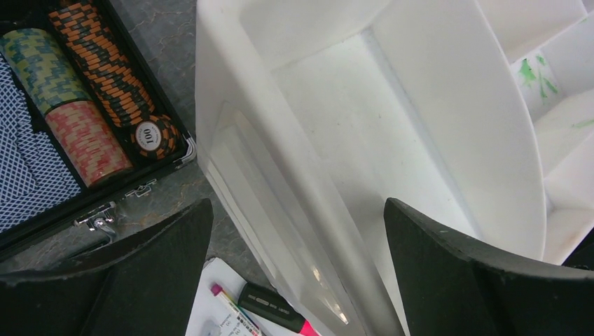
1. From the camera's point of view, how much farther is the surface at (193, 239) than the surface at (112, 285)?
52 mm.
2. Give me the range from the camera to the surface at (10, 232).
241 mm.
3. Is the surface at (315, 92) or the surface at (426, 282) the nearer one?
The surface at (426, 282).
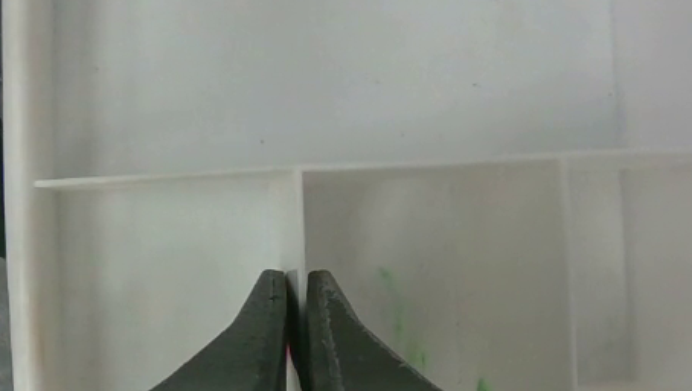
4. From the camera's point of view, how much farther is the surface at (259, 90) than the surface at (269, 378)?
94 mm.
5. Give me the range from the camera to the surface at (250, 256).
173 mm.
6. Is the surface at (541, 256) or the surface at (49, 102) the nearer one?
The surface at (49, 102).
